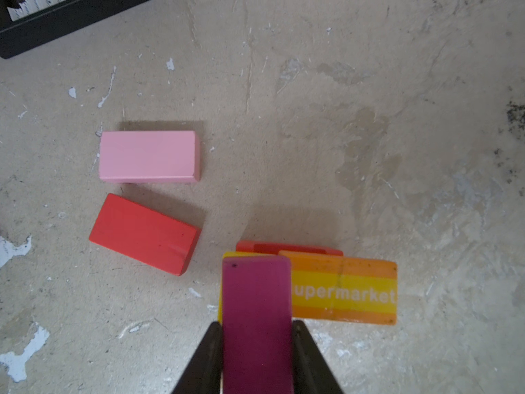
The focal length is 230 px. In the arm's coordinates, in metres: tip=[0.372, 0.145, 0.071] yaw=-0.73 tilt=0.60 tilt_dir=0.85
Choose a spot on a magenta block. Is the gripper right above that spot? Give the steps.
Magenta block: at (257, 354)
Going straight down, the gripper lands at: (252, 336)
Error right in the image ≈ 0.002 m
Error up in the image ≈ -0.002 m
Image right, in the arm's axes = (cos(yaw), sin(yaw)) = (cos(-0.73), sin(-0.73)) = (0.745, -0.667)
Image up, in the arm's axes = (-sin(yaw), cos(yaw)) = (0.667, 0.745)
Move = error right × image right + error up × image up = 0.002 × (0.745, -0.667) + (-0.002) × (0.667, 0.745) = (0.000, -0.003) m
Goal = tip + move = (0.372, 0.145) + (0.000, -0.003) = (0.372, 0.142) m
Length of the move = √(0.000² + (-0.003)²) = 0.003 m
Lined up (within 0.02 m)? 0.003 < 0.02, so yes
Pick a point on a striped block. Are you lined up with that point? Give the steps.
Striped block: at (343, 287)
Going straight down, the gripper lands at: (252, 336)
Error right in the image ≈ 0.043 m
Error up in the image ≈ 0.015 m
Image right, in the arm's axes = (cos(yaw), sin(yaw)) = (cos(-0.73), sin(-0.73)) = (0.745, -0.667)
Image up, in the arm's axes = (-sin(yaw), cos(yaw)) = (0.667, 0.745)
Move = error right × image right + error up × image up = 0.043 × (0.745, -0.667) + 0.015 × (0.667, 0.745) = (0.042, -0.018) m
Goal = tip + move = (0.372, 0.145) + (0.042, -0.018) = (0.414, 0.127) m
Length of the move = √(0.042² + (-0.018)²) = 0.046 m
Lined up (within 0.02 m)? 0.046 ≥ 0.02, so no
